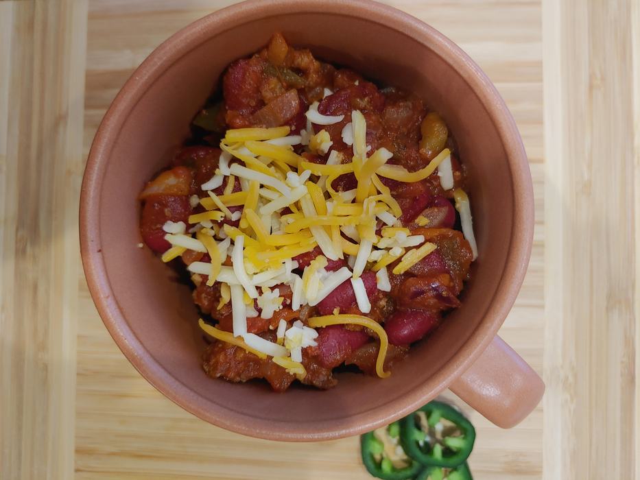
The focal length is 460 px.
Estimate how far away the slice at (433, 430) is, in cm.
18.4
